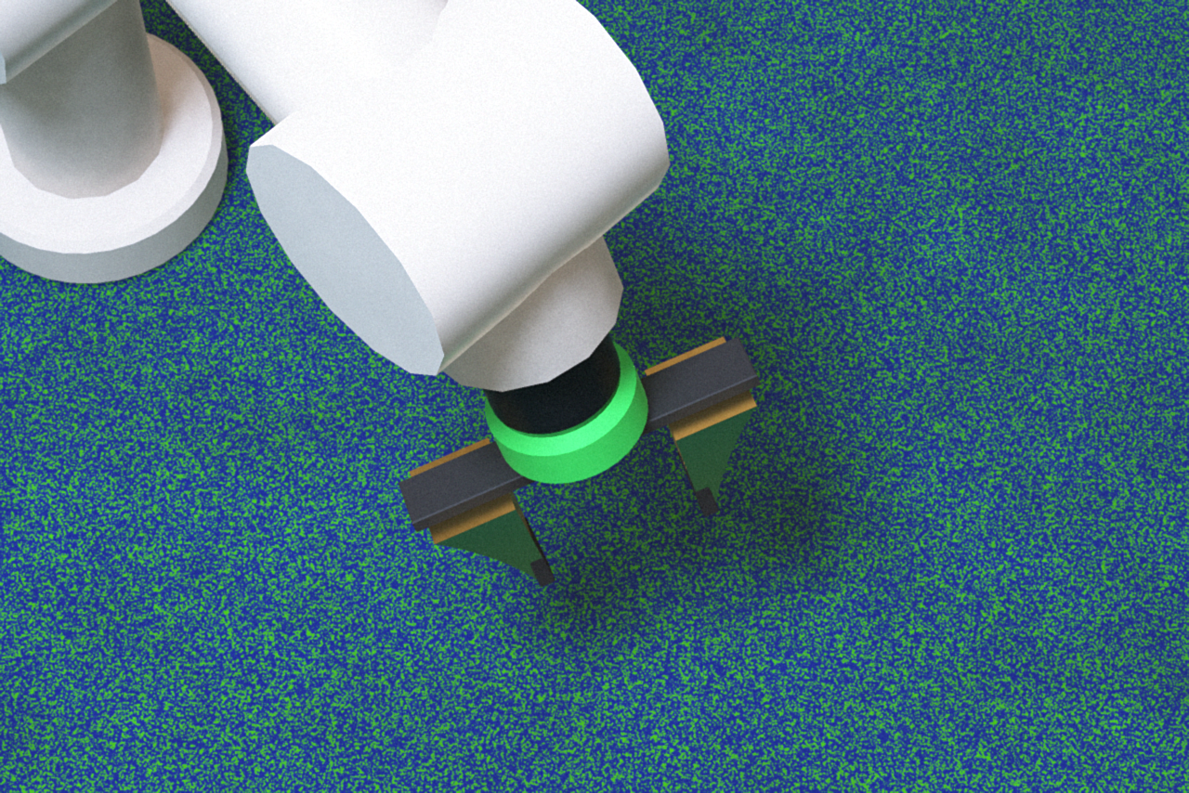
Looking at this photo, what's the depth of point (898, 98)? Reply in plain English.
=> Measured from the camera, point (898, 98) is 1.26 metres away.
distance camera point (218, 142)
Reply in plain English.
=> Point (218, 142) appears at a camera distance of 1.20 metres.
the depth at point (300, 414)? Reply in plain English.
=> The picture puts point (300, 414) at a depth of 1.18 metres.
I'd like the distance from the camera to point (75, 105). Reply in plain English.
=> From the viewpoint of this photo, point (75, 105) is 1.12 metres away.
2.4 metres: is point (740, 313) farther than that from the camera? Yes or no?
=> no
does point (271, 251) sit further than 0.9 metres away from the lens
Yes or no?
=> yes
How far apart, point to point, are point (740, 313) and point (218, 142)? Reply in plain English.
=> Measured in 3D, the distance from point (740, 313) to point (218, 142) is 0.24 metres.
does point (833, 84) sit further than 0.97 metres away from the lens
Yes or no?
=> yes
